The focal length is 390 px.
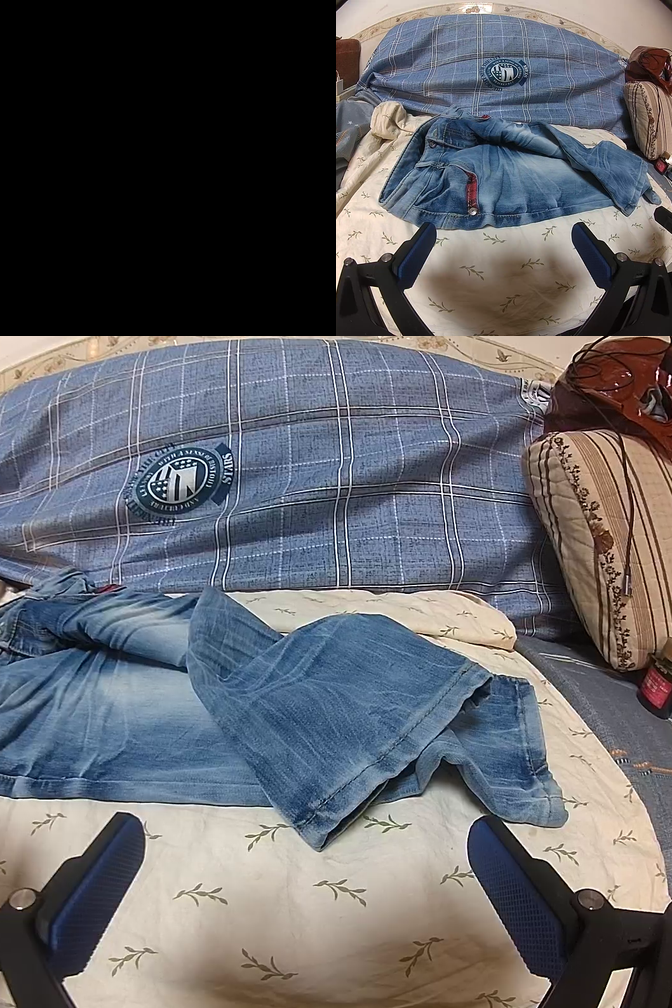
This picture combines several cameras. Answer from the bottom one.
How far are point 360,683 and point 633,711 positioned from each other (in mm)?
334

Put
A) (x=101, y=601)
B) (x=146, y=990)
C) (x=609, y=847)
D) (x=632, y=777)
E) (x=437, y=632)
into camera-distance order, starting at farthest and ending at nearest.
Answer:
(x=437, y=632), (x=101, y=601), (x=632, y=777), (x=609, y=847), (x=146, y=990)

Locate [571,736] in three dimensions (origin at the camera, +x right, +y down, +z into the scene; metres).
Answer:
(0.204, 0.051, 0.289)

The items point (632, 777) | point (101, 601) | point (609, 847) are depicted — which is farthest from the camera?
point (101, 601)

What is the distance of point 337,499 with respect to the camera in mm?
470

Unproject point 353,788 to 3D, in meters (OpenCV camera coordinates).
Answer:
(0.009, 0.059, 0.192)

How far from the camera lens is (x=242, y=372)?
0.441 meters

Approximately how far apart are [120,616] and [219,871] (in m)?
0.240

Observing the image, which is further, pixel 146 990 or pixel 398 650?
pixel 398 650

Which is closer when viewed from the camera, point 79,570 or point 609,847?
point 609,847

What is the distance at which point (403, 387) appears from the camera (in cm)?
46.0

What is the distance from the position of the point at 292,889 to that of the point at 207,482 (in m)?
0.486

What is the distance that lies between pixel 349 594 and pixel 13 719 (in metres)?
0.376

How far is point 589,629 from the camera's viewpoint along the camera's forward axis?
0.420 m

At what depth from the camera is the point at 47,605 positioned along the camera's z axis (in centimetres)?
31.5

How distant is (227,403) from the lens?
0.449 m

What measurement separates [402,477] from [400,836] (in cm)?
44.5

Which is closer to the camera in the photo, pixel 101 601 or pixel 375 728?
pixel 375 728

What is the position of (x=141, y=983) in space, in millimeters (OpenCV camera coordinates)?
(-85, 140, 118)

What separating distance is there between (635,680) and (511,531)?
264 mm

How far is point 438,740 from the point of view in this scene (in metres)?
0.209

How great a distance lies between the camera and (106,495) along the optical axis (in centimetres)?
43.5

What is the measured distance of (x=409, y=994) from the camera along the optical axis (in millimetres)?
125
